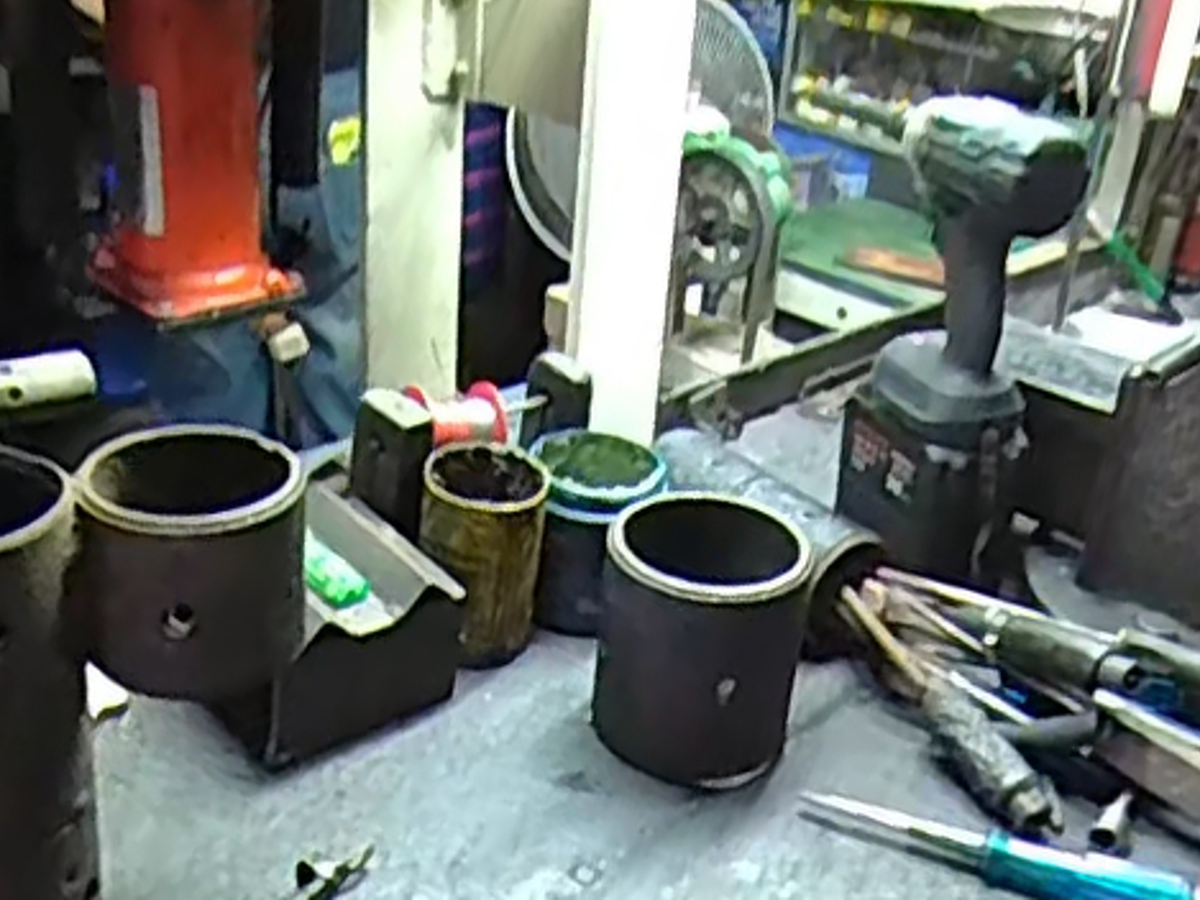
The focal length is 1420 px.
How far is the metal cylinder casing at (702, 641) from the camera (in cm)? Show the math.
Opposite edges: (701, 491), (701, 789)
True size ≈ 16.8 cm
Apparent size = 789 - 491 = 298 px
Distance = focal length · true size / apparent size = 1420 · 16.8 / 298 = 80.1 cm
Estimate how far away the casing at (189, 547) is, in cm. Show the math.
Opposite edges: (193, 425), (193, 702)
True size ≈ 11.4 cm
Apparent size = 702 - 425 = 277 px
Distance = focal length · true size / apparent size = 1420 · 11.4 / 277 = 58.4 cm
